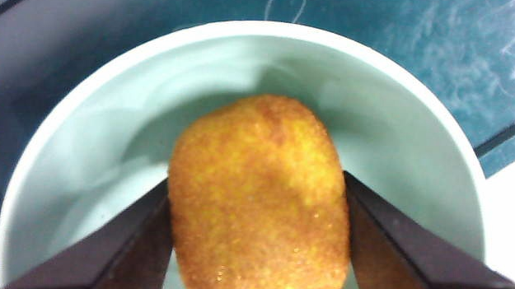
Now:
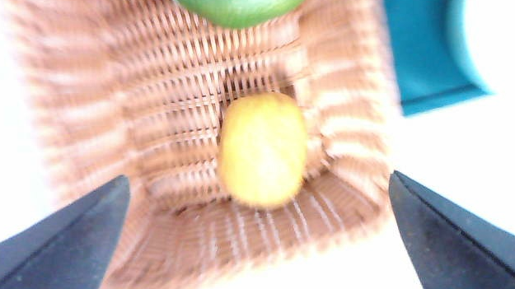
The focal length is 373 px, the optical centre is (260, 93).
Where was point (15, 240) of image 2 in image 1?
on the gripper
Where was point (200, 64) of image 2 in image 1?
out of view
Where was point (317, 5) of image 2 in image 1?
out of view
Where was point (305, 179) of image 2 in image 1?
out of view
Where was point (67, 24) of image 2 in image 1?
out of view
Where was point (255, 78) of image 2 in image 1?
out of view
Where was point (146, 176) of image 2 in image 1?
out of view
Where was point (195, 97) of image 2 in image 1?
out of view
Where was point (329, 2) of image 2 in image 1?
out of view
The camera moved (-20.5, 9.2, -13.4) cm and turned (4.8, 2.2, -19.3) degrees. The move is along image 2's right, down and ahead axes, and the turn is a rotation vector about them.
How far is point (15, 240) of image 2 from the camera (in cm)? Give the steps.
In image 1: it moves with the camera, so can't triangulate
Estimated depth ≈ 8.3 cm
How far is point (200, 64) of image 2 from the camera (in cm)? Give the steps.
In image 1: out of view, so can't triangulate
Estimated depth ≈ 25.8 cm
